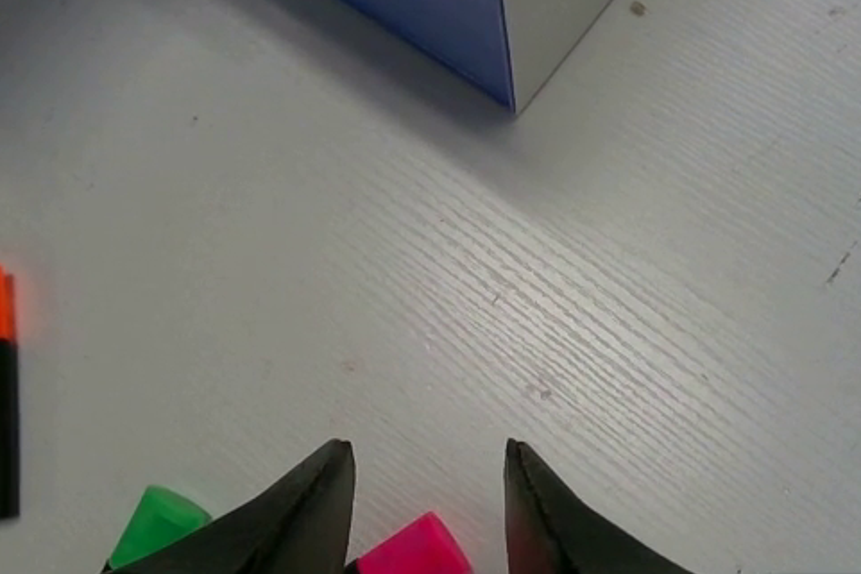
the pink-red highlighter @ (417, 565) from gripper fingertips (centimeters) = 10.4
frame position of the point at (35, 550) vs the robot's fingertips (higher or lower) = lower
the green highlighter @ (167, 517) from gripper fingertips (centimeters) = 15.1
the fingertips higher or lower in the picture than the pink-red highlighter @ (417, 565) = higher
